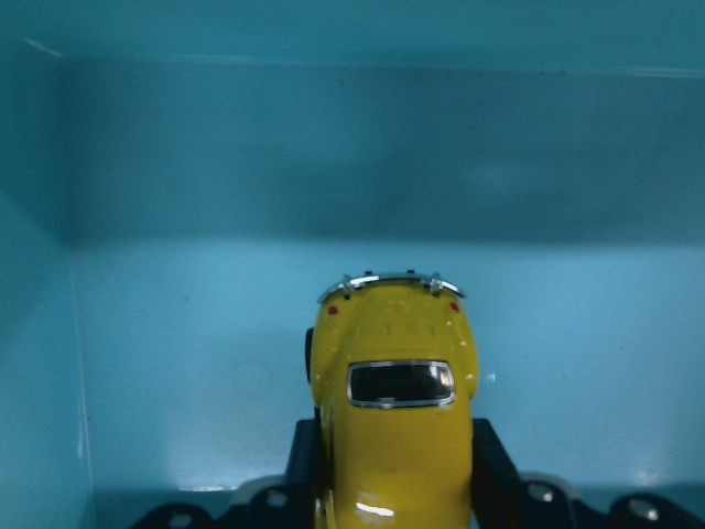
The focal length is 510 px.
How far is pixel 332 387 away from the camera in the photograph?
126 mm

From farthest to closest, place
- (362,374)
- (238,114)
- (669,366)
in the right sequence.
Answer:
(669,366), (238,114), (362,374)

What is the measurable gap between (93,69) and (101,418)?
4.92 inches

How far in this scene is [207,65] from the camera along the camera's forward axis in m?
0.17

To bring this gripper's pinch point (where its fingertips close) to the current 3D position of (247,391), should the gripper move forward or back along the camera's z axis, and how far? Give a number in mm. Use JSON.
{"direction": "forward", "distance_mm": 31}

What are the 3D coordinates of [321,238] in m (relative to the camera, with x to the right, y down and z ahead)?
(-0.013, -0.008, 0.181)

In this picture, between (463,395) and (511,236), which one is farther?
(511,236)

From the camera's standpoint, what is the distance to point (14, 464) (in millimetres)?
155

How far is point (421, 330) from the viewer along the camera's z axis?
0.13 meters

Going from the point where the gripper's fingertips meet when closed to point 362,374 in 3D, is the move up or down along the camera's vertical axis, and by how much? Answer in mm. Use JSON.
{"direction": "up", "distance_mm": 33}

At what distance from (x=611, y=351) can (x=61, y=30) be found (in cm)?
21.1

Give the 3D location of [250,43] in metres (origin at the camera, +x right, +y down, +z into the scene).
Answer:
(-0.032, -0.065, 0.151)

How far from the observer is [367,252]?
182mm

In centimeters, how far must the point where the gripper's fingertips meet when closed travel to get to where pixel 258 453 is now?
6.3

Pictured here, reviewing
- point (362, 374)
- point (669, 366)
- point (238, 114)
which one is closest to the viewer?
point (362, 374)

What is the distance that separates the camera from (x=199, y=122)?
0.17m

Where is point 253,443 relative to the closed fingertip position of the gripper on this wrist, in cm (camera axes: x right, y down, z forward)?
(-5.1, 1.0, 3.5)

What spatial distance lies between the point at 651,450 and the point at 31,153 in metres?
0.25

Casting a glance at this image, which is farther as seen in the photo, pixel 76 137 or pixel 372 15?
pixel 76 137

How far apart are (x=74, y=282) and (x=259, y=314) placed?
6.6cm

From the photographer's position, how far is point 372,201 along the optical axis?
17.8cm

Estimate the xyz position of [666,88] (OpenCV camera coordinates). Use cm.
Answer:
(10.5, -5.9, 17.3)

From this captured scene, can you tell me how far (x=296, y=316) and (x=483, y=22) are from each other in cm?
11.3

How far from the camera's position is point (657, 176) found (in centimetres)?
18.0

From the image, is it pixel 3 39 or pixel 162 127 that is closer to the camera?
pixel 3 39

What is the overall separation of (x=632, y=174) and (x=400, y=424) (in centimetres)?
12.6

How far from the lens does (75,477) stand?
187 mm
